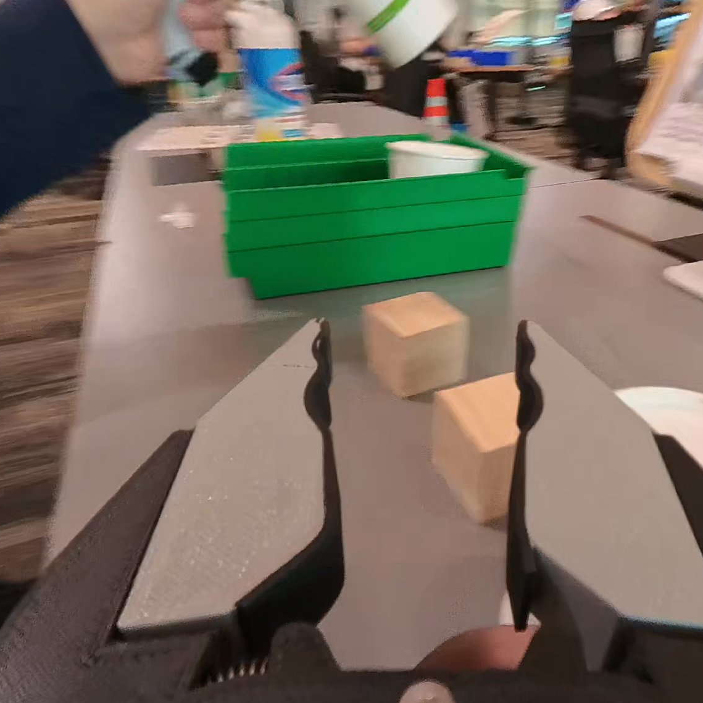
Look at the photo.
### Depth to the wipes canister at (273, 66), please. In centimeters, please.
79.6 cm

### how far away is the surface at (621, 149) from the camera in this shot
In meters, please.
2.556 m

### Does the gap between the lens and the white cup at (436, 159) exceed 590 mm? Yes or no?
no

